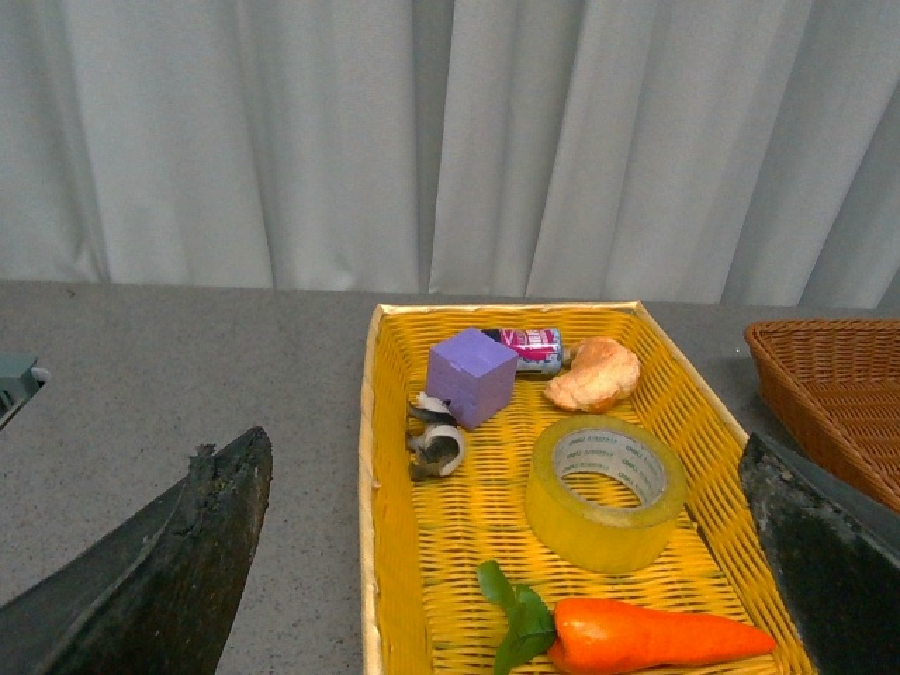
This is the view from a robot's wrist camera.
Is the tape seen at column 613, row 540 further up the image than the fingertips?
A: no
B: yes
A: no
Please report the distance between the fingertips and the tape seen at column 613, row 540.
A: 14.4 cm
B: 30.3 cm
B: 30.3 cm
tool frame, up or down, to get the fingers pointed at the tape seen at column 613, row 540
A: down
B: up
A: down
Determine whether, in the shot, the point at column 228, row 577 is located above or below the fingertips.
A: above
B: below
B: below
